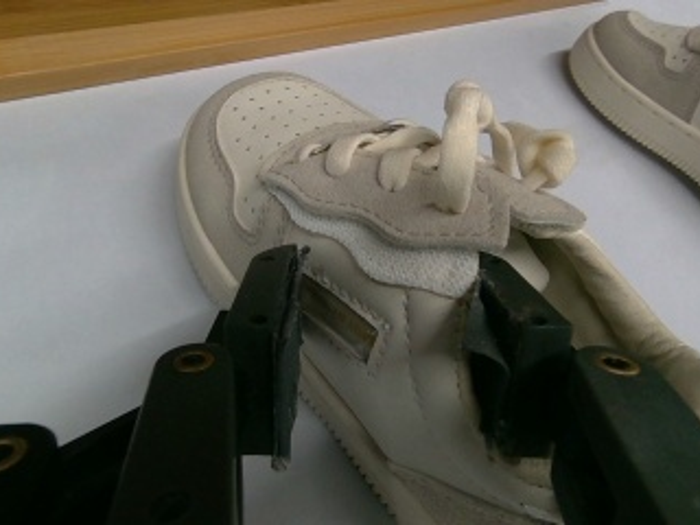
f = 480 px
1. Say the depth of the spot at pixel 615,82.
It's about 24.5 centimetres away.
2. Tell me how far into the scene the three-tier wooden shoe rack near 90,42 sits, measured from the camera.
I'd estimate 17.4 centimetres.
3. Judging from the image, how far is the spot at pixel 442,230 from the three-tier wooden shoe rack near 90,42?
Straight line: 16.7 centimetres.
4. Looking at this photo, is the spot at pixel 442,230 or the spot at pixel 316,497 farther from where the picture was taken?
the spot at pixel 316,497
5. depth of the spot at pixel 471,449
I'd estimate 7.9 centimetres.
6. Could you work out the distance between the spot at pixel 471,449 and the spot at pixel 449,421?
I get 0.6 centimetres.
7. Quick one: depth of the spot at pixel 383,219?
It's 8.1 centimetres away.
